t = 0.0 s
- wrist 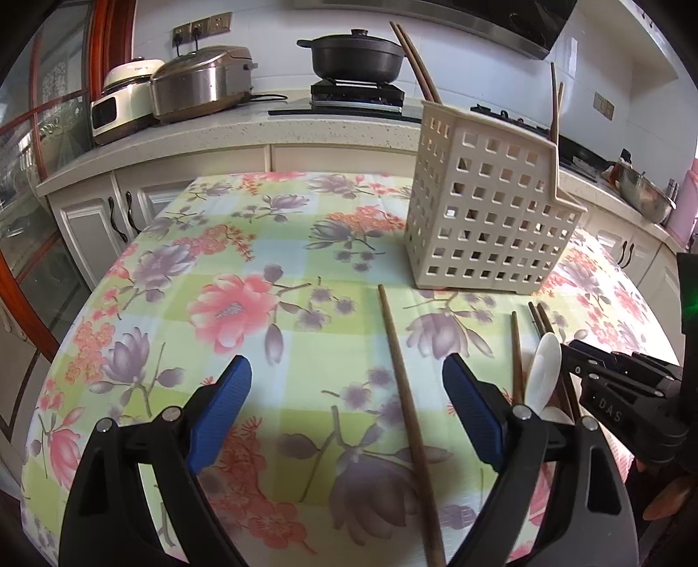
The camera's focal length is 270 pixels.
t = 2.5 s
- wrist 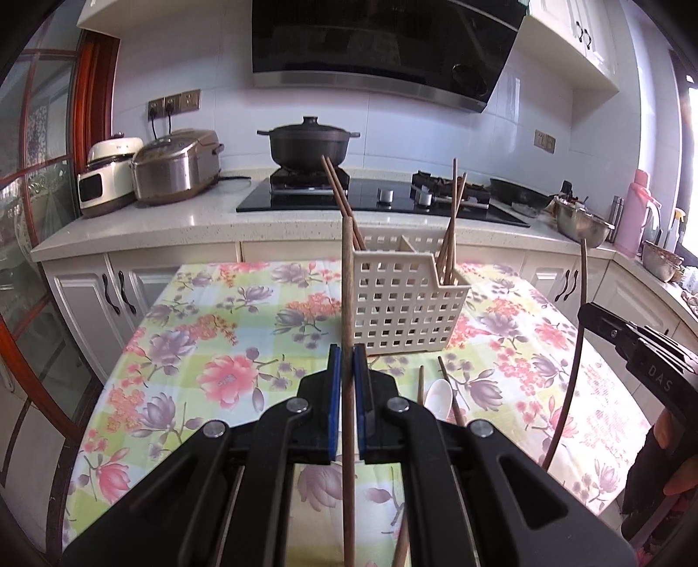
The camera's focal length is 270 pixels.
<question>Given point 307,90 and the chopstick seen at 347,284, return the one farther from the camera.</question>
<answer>Point 307,90</answer>
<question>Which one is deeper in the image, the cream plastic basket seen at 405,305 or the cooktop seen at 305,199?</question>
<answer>The cooktop</answer>
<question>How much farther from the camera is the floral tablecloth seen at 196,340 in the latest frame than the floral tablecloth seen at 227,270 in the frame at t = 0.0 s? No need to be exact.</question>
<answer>10 centimeters</answer>
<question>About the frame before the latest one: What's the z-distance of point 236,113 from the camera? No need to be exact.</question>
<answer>47 centimeters</answer>
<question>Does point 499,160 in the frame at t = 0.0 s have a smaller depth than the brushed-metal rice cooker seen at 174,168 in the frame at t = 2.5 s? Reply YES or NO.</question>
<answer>YES</answer>
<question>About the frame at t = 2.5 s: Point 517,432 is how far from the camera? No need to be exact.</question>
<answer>23 centimeters</answer>
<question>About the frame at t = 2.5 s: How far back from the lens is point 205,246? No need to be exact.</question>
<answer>51 centimeters</answer>
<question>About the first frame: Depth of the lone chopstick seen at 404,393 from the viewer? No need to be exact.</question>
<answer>16 centimeters</answer>
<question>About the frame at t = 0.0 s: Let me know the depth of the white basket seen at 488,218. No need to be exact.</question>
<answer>18 centimeters</answer>
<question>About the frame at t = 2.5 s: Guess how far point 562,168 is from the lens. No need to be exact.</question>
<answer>108 centimeters</answer>
